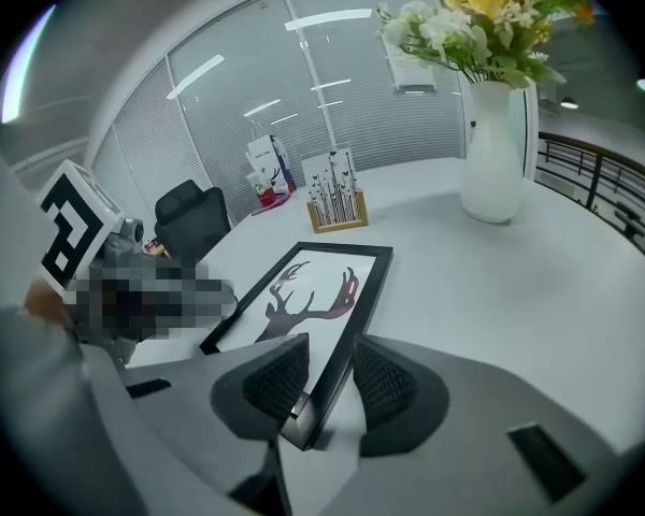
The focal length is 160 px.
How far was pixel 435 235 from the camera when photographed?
7.82 inches

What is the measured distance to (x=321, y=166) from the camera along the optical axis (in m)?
0.26

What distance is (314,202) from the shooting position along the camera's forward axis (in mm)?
287

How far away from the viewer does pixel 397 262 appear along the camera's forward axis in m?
0.18

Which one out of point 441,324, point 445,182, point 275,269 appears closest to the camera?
point 441,324

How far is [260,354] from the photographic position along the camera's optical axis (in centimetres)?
7.0

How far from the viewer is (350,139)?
1.04 meters

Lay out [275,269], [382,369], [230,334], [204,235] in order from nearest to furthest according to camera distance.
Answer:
1. [382,369]
2. [230,334]
3. [275,269]
4. [204,235]

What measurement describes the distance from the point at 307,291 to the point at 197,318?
4.31 inches

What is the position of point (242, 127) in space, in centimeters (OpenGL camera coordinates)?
(-63.8, 102.2, -100.1)

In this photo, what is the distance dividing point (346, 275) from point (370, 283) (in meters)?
0.03

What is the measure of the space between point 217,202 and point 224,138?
0.67 meters

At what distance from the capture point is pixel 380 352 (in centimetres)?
8.0

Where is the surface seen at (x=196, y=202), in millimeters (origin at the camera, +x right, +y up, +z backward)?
(-787, 342, -842)

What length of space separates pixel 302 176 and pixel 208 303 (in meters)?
1.31

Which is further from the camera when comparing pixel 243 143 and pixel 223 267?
pixel 243 143

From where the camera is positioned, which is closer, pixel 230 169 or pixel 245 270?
pixel 245 270

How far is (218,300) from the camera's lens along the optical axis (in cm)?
13.1

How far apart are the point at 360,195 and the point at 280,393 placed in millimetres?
272

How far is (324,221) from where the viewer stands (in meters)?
0.30

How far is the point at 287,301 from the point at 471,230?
270 mm

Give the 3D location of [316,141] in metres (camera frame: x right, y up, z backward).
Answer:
(-0.051, 0.878, -1.068)

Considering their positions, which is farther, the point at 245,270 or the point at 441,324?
the point at 245,270
